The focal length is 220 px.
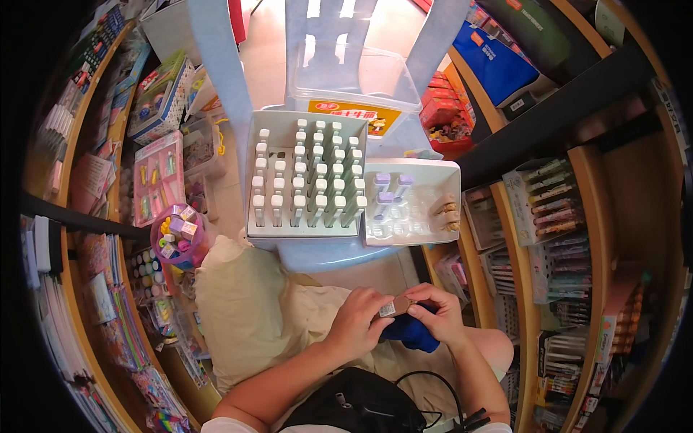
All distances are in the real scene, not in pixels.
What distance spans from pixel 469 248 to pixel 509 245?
169 millimetres

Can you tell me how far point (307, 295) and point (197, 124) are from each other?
2.547ft

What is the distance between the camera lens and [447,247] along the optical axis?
0.73m

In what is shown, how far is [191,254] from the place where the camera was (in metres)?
0.44

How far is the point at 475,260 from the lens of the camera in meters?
0.55

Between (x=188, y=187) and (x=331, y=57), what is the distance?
651 millimetres

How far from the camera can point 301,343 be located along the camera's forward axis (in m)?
0.34

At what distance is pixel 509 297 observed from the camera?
20.79 inches

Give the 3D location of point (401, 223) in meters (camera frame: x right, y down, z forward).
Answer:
(0.070, 0.010, 0.372)

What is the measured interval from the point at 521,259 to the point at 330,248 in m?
0.40

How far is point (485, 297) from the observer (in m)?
0.55

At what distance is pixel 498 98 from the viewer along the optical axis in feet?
1.07

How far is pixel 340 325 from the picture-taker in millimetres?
278

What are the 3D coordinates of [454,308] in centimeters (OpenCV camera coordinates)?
(14.0, 13.6, 29.0)

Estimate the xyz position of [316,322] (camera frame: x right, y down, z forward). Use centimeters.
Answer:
(-9.3, 22.3, 42.8)

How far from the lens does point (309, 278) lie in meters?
0.71
